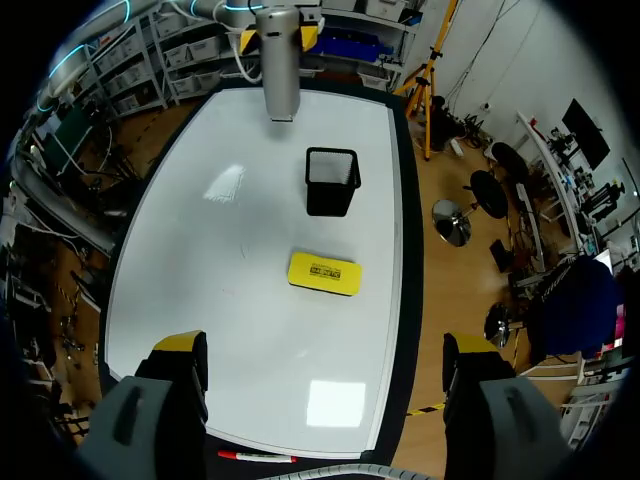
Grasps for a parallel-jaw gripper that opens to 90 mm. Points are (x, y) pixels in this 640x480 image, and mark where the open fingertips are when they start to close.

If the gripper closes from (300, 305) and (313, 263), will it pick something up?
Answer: No

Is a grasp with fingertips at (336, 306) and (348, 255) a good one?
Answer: Yes

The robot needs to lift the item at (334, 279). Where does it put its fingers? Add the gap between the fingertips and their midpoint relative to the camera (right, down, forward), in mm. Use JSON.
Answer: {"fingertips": [[319, 298], [328, 255]], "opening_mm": 71, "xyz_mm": [-2, 51, 333]}

